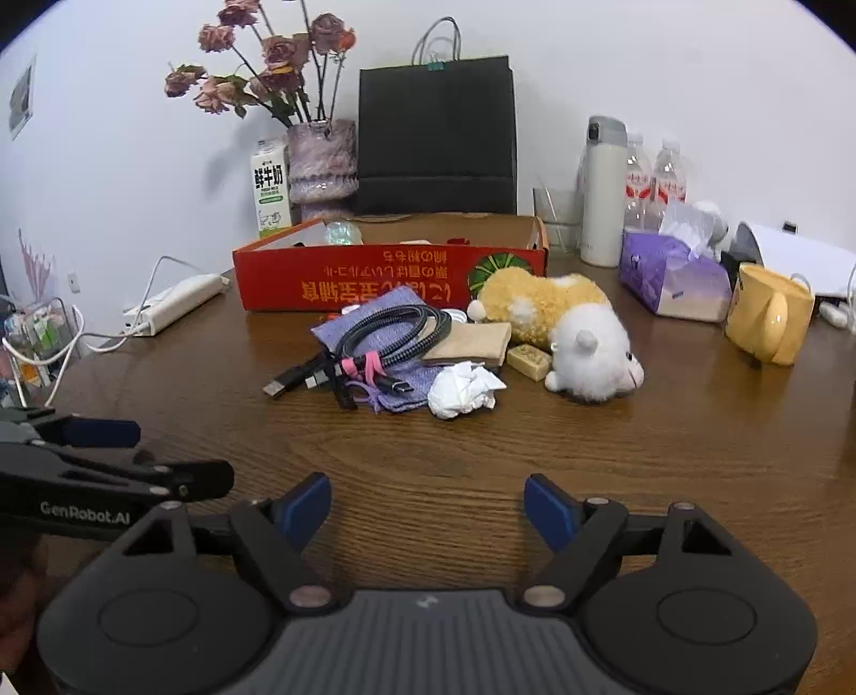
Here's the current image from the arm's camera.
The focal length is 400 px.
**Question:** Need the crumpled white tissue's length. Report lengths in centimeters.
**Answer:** 4.4

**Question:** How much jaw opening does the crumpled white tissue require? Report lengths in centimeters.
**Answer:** 3.0

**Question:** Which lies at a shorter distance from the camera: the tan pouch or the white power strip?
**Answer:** tan pouch

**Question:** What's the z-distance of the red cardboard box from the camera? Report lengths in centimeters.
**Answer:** 35.8

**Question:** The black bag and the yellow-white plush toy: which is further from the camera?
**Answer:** black bag

